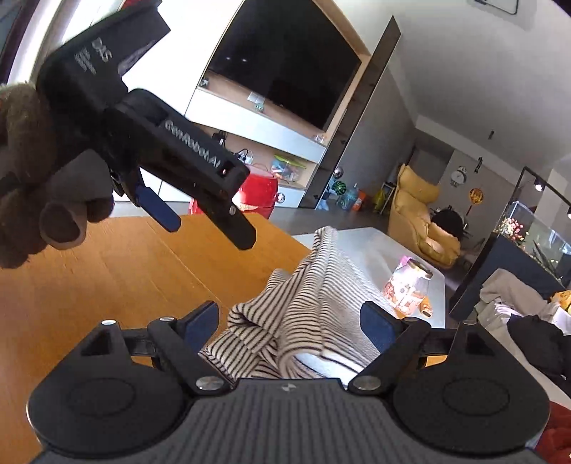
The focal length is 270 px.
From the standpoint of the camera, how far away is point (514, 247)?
1.672 m

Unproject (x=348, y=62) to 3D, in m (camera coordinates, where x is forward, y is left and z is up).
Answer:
(2.217, -0.617, 1.834)

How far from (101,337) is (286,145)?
2.349 m

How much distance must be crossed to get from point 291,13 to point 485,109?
10.811ft

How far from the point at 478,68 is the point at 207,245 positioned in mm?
3554

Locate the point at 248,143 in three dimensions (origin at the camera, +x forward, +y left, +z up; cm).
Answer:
(226.1, 35.8, 89.0)

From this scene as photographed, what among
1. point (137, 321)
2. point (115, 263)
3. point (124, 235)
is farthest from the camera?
point (124, 235)

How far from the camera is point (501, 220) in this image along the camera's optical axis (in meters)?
1.914

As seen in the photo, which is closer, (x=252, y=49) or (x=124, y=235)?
(x=124, y=235)

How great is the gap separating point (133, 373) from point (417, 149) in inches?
264.12

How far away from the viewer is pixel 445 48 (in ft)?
6.849

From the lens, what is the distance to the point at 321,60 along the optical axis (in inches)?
78.21

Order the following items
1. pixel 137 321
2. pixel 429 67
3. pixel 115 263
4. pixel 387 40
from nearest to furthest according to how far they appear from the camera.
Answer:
pixel 137 321
pixel 115 263
pixel 387 40
pixel 429 67

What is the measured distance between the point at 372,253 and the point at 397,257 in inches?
9.00

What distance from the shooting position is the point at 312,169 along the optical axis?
2768 millimetres

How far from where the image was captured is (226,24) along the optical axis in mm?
1128

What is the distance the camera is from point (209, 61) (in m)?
1.234

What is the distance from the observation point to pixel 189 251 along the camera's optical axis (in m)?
0.310

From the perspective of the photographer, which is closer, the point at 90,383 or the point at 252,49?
the point at 90,383

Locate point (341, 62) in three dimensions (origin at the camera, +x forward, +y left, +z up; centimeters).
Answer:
(214.7, -52.1, 177.1)

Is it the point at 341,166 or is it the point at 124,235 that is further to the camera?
the point at 341,166

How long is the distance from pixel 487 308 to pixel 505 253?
655 millimetres

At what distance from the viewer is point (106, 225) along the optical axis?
269 mm
